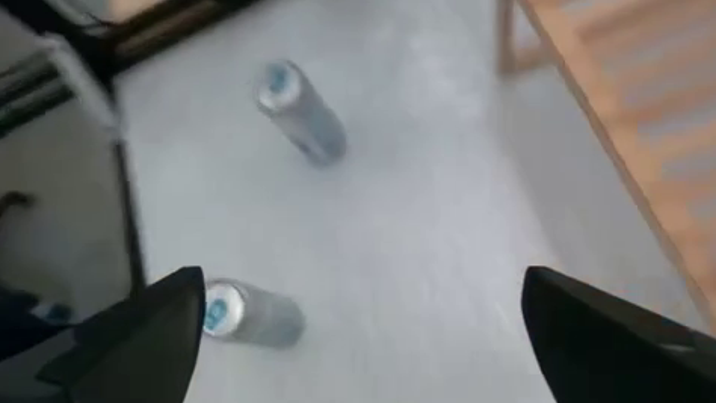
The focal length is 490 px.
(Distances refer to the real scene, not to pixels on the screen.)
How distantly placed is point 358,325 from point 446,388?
0.335 feet

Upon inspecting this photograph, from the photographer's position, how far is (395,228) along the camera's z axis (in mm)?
515

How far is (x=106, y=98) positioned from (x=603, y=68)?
1.953 feet

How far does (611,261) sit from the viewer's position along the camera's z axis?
0.455m

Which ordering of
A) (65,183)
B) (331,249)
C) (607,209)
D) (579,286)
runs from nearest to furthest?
(579,286), (607,209), (331,249), (65,183)

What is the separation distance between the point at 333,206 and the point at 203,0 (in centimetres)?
35.5

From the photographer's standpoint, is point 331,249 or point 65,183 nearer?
point 331,249

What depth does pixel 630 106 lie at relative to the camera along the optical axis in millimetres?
325

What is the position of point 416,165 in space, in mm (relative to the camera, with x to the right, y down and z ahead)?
(61, -38, 529)

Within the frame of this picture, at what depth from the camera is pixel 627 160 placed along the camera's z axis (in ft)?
1.036

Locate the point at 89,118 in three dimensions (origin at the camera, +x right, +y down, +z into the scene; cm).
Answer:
(-38.2, -11.8, 67.1)

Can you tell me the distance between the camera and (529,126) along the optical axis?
0.511 meters

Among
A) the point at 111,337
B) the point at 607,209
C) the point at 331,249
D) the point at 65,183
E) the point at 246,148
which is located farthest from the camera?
the point at 65,183

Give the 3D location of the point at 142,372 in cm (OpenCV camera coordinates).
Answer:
(-3.3, 2.6, 7.2)

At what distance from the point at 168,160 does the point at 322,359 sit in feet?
1.069

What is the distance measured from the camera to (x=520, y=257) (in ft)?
1.559

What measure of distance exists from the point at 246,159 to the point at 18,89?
0.424 metres

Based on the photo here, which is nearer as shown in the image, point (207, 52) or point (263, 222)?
point (263, 222)

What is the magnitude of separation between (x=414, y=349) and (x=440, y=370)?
30mm

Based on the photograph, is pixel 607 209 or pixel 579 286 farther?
pixel 607 209

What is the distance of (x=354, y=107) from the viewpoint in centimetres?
57.0

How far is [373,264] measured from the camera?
1.671ft

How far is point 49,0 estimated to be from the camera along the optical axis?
1.834ft
